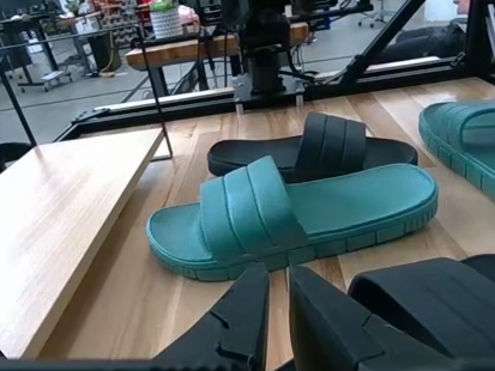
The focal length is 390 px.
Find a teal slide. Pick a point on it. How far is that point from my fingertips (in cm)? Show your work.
Where the fingertips would meet: pixel (284, 284), depth ≈ 11.0 cm
Teal slide: pixel (265, 220), depth ≈ 30.3 cm
Forward = object depth - fingertip depth = 30.3 - 11.0 = 19.3 cm
Right of the fingertips ≈ 0.3 cm
Down from the fingertips ≈ -1.5 cm
Total distance = √(forward² + right² + down²) = √(19.3² + 0.3² + (-1.5)²) = 19.4 cm
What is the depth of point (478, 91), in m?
0.612
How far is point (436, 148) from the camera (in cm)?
43.7
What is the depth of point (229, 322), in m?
0.070
